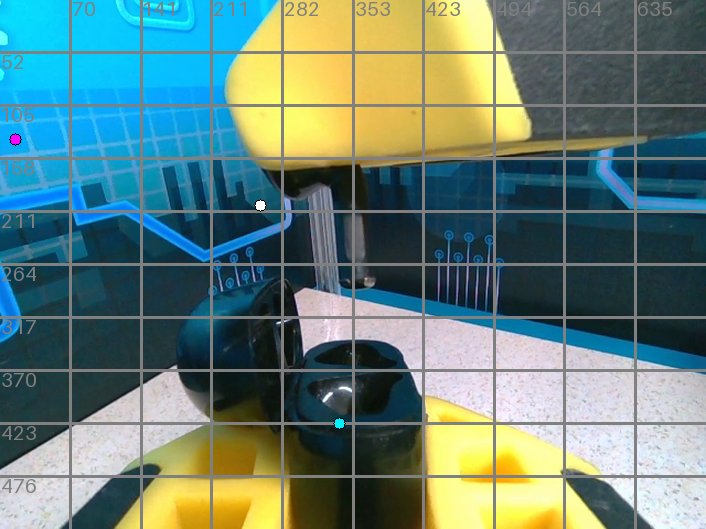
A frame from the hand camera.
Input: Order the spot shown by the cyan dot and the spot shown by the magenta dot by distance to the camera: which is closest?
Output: The spot shown by the cyan dot is nearer.
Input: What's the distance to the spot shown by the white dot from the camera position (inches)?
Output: Somewhere near 30.6 inches.
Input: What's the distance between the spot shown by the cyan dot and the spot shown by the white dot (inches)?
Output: That's roughly 29.5 inches.
